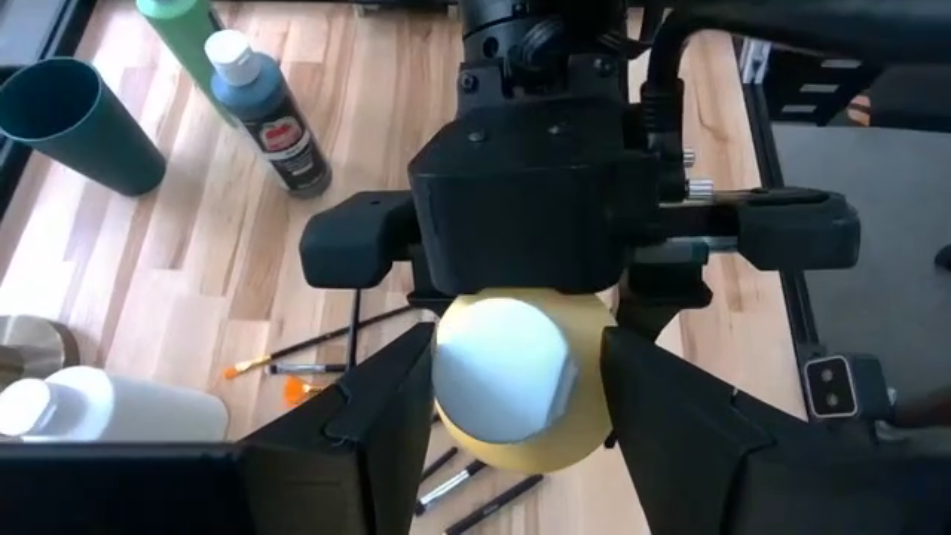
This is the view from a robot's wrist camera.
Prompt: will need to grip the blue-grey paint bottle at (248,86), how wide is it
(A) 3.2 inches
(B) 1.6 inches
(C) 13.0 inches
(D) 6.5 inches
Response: B

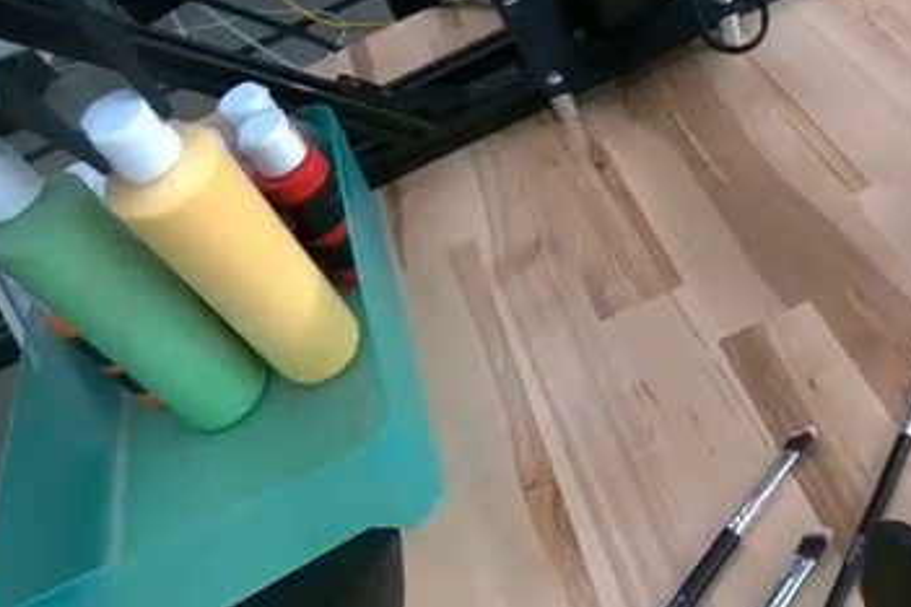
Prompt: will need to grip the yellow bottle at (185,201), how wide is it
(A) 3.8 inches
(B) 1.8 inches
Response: B

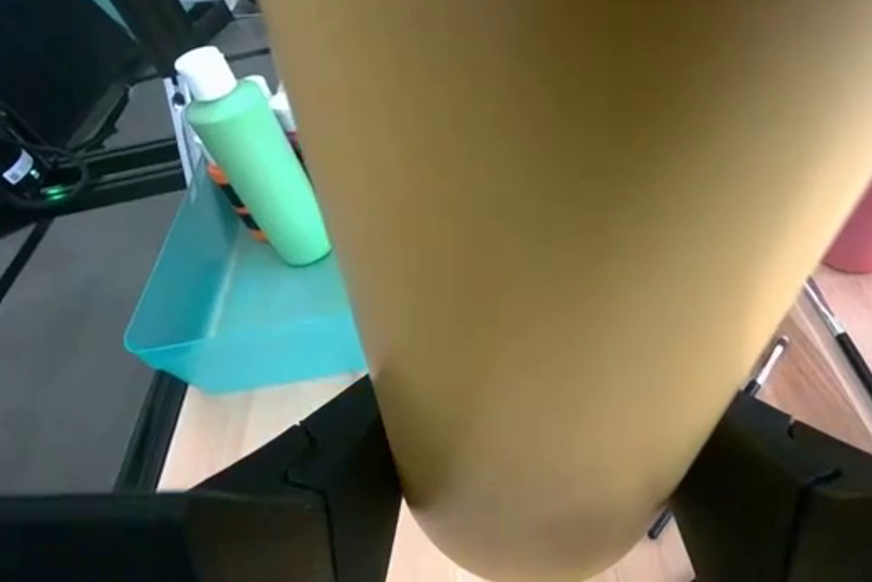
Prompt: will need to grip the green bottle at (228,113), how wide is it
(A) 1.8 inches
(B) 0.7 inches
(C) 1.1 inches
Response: A

